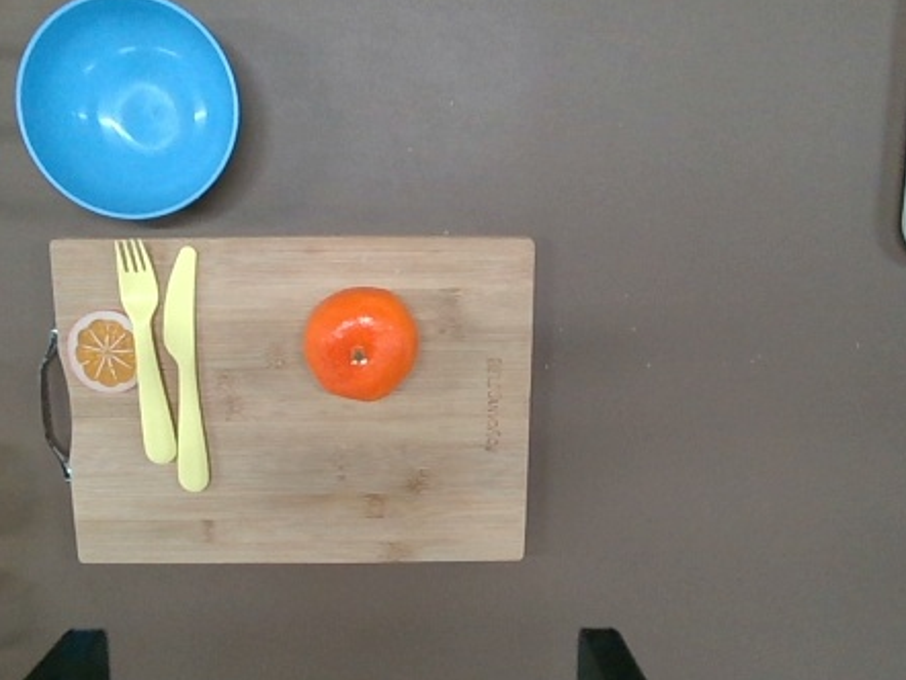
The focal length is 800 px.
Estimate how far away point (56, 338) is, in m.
0.558
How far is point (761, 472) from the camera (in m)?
0.590
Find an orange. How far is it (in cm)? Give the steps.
Pixel: (359, 338)
Opposite edges: (306, 344), (417, 344)
Apparent size = 417 − 306 = 111 px
Physical size ≈ 7.0 cm
Depth = focal length × physical size ÷ apparent size = 800 × 7.0 ÷ 111 = 50.5 cm
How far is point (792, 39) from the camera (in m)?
0.530
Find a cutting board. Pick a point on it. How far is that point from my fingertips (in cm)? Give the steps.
Where the fingertips would meet: at (346, 647), depth ≈ 16.4 cm
Cutting board: at (404, 476), depth ≈ 57.0 cm
Forward = object depth − fingertip depth = 57.0 − 16.4 = 40.6 cm
Right of the fingertips ≈ 1.7 cm
Down from the fingertips ≈ 3.0 cm
Distance = √(forward² + right² + down²) = √(40.6² + 1.7² + 3.0²) = 40.7 cm
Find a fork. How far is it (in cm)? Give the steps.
Pixel: (136, 275)
Opposite edges: (133, 241), (158, 461)
Apparent size = √((158 − 133)² + (461 − 241)²) = 221 px
Physical size ≈ 15.4 cm
Depth = focal length × physical size ÷ apparent size = 800 × 15.4 ÷ 221 = 55.7 cm
